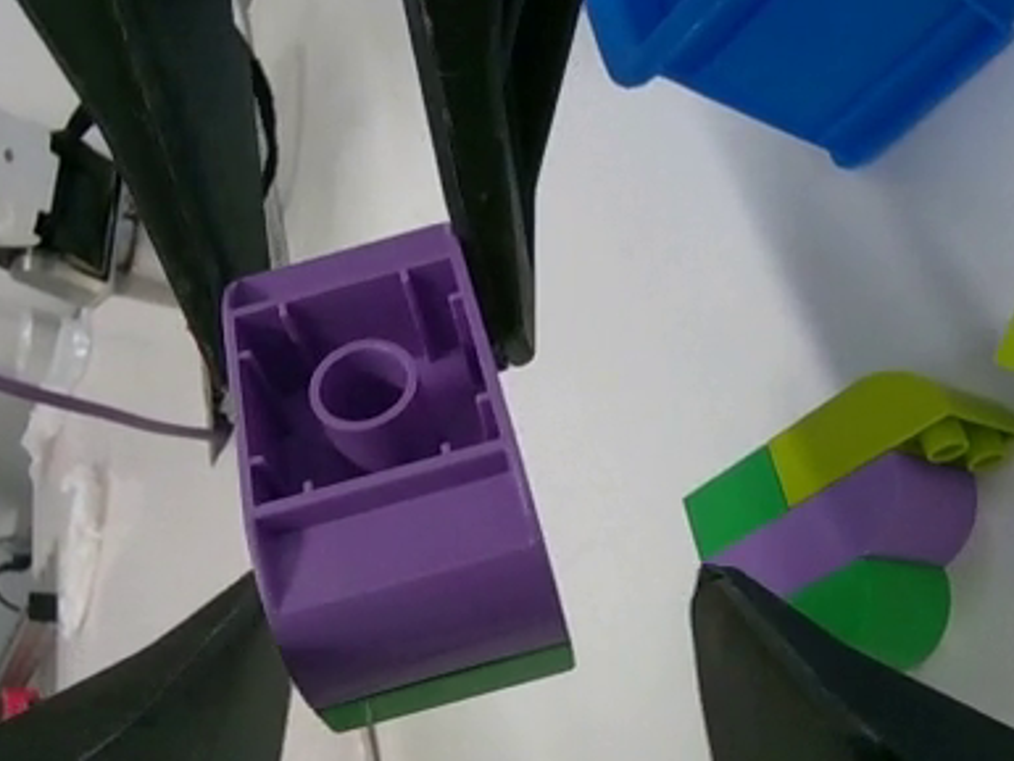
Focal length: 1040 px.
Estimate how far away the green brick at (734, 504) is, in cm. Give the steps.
Physical span ≈ 1.7 cm
Edge pixels: (717, 476), (750, 530)
Span in pixels = √((750 − 717)² + (530 − 476)²) = 63 px
Distance = focal length × physical span / span in pixels = 1040 × 1.7 / 63 = 28.1 cm
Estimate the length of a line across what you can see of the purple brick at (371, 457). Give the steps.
Physical span ≈ 5.6 cm
Edge pixels: (318, 260), (431, 677)
Span in pixels = √((431 − 318)² + (677 − 260)²) = 432 px
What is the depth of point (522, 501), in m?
0.116
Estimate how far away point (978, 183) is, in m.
0.259
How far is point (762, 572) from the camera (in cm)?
25.8
